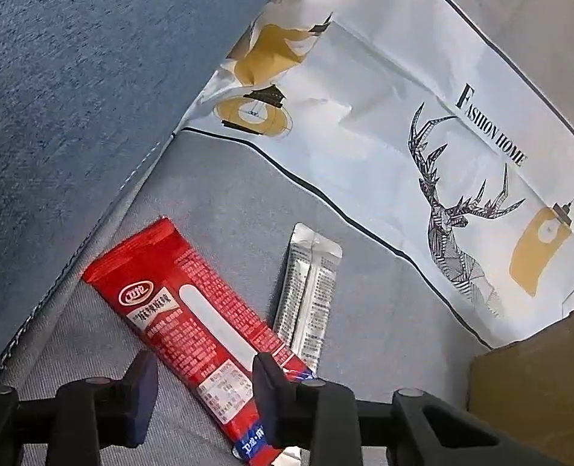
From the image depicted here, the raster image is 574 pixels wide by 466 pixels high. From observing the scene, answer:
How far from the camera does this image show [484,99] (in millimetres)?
451

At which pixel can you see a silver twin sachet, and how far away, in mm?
[308, 297], 288 mm

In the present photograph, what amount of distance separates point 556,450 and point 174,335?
26.6 centimetres

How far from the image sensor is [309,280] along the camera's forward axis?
0.297 metres

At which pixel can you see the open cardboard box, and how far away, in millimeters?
(551, 393), 276 millimeters

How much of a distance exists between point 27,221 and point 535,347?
0.362m

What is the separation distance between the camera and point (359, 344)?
0.297 m

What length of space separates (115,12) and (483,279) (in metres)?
0.439

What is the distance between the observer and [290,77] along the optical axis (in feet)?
1.393

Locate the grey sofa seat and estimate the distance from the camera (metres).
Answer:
[371, 333], 0.309 metres

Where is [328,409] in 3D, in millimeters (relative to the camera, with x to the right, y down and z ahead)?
(10, 37, 90)

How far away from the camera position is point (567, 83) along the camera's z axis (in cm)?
43.1

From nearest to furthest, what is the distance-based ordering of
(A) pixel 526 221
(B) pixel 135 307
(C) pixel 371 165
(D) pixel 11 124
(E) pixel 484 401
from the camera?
(D) pixel 11 124
(B) pixel 135 307
(E) pixel 484 401
(C) pixel 371 165
(A) pixel 526 221

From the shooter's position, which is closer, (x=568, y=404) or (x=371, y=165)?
(x=568, y=404)

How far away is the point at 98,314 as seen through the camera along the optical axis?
0.691ft

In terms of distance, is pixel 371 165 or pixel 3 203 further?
pixel 371 165

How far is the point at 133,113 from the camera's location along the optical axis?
0.140 metres

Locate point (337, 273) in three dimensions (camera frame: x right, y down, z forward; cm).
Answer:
(3.6, 2.8, 31.8)

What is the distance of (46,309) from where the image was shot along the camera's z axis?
191mm

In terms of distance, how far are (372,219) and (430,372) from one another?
0.135m
